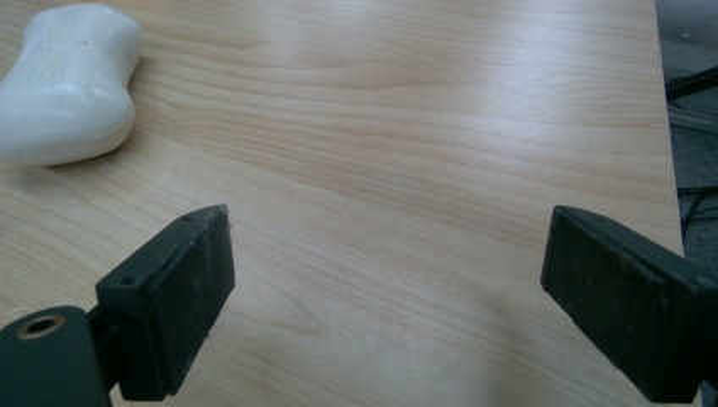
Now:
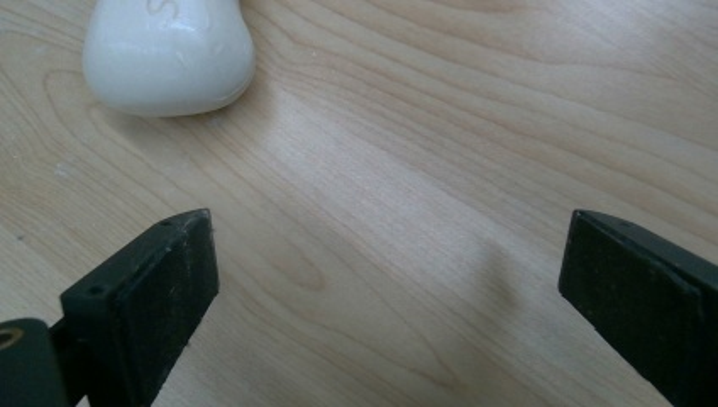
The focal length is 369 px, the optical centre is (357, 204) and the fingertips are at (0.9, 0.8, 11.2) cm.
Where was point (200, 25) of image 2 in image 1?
[79, 82]
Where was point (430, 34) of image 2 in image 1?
[283, 86]
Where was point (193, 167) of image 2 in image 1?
[82, 202]
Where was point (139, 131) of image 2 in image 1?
[34, 184]
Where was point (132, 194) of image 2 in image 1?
[20, 231]
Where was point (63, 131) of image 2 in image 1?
out of view
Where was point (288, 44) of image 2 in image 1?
[171, 110]
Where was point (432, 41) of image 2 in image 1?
[285, 90]
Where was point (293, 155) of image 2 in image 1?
[188, 185]
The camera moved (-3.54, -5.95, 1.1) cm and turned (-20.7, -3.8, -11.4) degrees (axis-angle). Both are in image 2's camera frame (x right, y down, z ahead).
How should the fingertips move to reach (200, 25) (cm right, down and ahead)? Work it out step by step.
Match in image 1: (79, 82)
Lens distortion: small
Corrected for the turn = (79, 82) rotated by (20.7, 3.8, 11.4) degrees = (103, -149)
Shift in y = -149 - 25 = -174 px
Pixels from centre = -149 - 204 = -353 px
Depth = (focal length * move down - pixels from centre * move ahead) / shift = (369 * (-5.95) - (-353) * 1.1) / (-174) = (-2195.55 - (-388.3)) / (-174) = -1807.25 / (-174) = 10.4 cm
Right of the camera = (x - centre x) * depth / focal length = (200 - 357) * 10.4 / 369 = -4.4 cm
Down from the camera = (y - centre y) * depth / focal length = (25 - 204) * 10.4 / 369 = -5.0 cm
Offset = (right, down, depth) - fingertips = (-4.4, -5.0, 10.4) - (0.9, 0.8, 11.2) = (-5.3, -5.8, -0.8) cm
Between the fingers? no
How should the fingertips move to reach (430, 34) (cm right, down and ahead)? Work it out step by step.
Match in image 1: (283, 86)
Lens distortion: small
Corrected for the turn = (283, 86) rotated by (20.7, 3.8, 11.4) degrees = (340, -99)
Shift in y = -99 - 34 = -133 px
Pixels from centre = -99 - 204 = -303 px
Depth = (focal length * move down - pixels from centre * move ahead) / shift = (369 * (-5.95) - (-303) * 1.1) / (-133) = (-2195.55 - (-333.3)) / (-133) = -1862.25 / (-133) = 14.0 cm
Right of the camera = (x - centre x) * depth / focal length = (430 - 357) * 14.0 / 369 = 2.8 cm
Down from the camera = (y - centre y) * depth / focal length = (34 - 204) * 14.0 / 369 = -6.4 cm
Offset = (right, down, depth) - fingertips = (2.8, -6.4, 14.0) - (0.9, 0.8, 11.2) = (1.9, -7.2, 2.8) cm
Between the fingers? no
